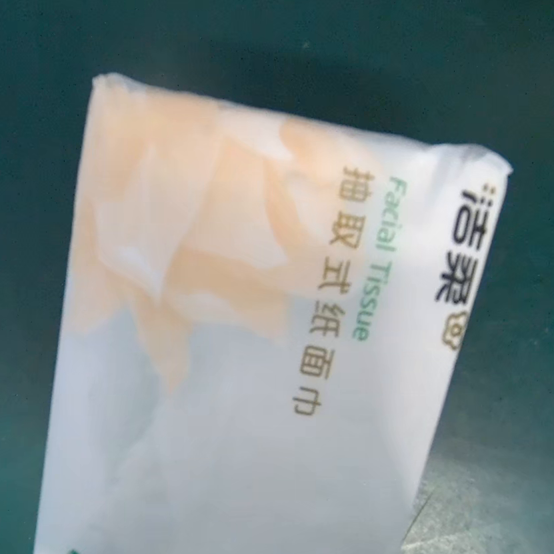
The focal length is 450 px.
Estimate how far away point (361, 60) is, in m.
0.128
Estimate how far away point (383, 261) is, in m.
0.088
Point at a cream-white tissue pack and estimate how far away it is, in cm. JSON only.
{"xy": [281, 245], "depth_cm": 9.0}
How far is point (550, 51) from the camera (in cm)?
12.3
